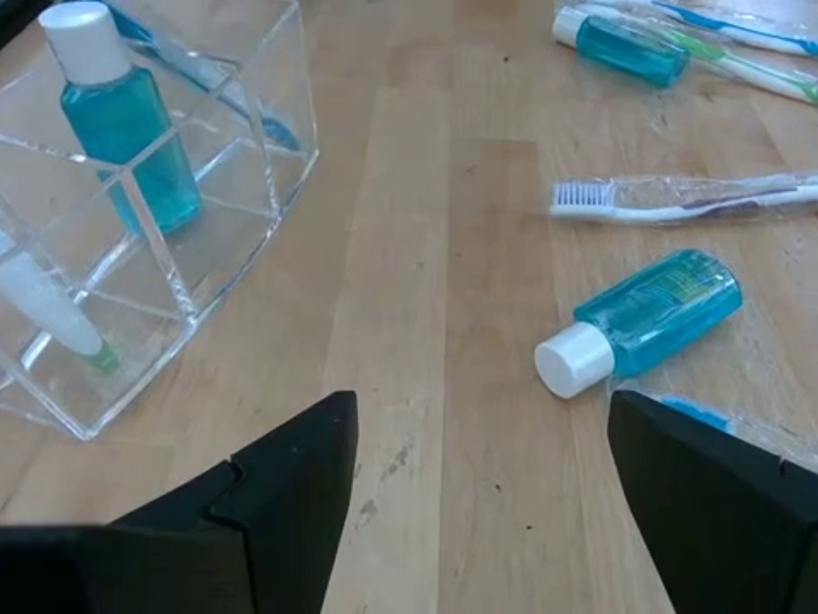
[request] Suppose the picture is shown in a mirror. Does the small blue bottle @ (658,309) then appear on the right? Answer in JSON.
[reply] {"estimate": "no"}
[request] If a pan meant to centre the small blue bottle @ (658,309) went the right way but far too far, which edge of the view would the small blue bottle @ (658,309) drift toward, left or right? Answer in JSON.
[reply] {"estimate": "left"}
